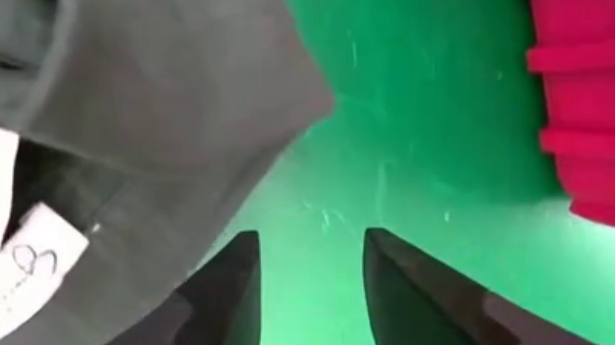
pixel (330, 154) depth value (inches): 6.8
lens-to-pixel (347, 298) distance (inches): 7.1
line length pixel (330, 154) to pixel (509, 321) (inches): 4.3
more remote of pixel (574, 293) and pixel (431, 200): pixel (574, 293)
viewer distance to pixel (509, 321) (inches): 2.7
